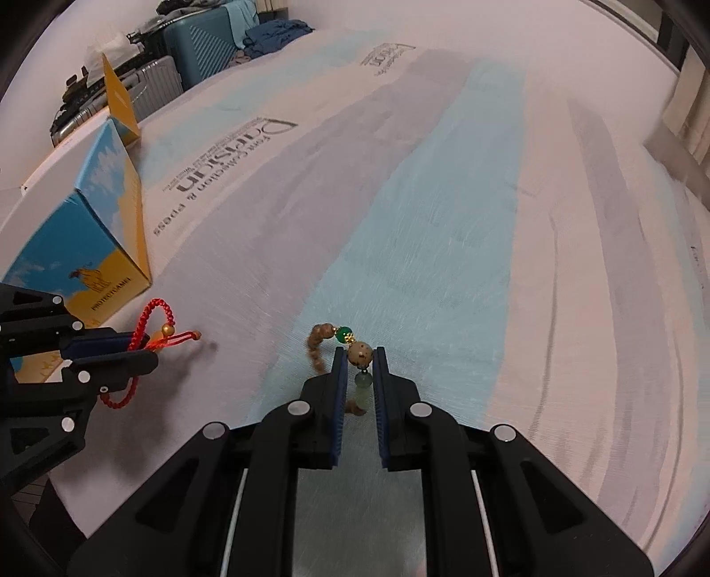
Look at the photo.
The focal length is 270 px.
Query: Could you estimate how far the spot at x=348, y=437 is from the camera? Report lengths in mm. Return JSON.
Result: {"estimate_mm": 148}
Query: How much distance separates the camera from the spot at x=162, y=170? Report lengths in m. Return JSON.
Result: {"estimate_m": 0.289}
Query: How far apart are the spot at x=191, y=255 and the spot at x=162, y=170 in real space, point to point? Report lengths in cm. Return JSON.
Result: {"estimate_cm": 21.0}
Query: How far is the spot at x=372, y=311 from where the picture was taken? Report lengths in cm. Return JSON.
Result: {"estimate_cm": 19.5}
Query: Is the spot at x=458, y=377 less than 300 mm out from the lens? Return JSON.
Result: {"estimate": true}
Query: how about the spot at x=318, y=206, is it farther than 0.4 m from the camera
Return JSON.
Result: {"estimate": false}
